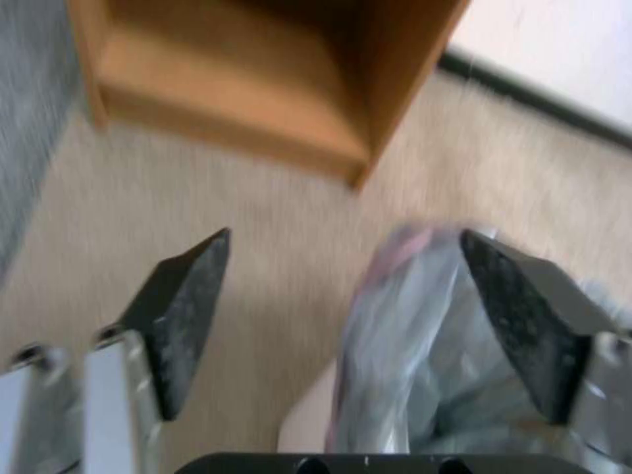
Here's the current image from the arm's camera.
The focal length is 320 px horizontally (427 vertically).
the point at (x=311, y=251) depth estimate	48.3 centimetres
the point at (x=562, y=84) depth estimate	89.7 centimetres
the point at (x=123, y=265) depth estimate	37.8 centimetres
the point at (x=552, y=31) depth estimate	78.4 centimetres
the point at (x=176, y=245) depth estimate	41.0 centimetres
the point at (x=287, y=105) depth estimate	48.4 centimetres
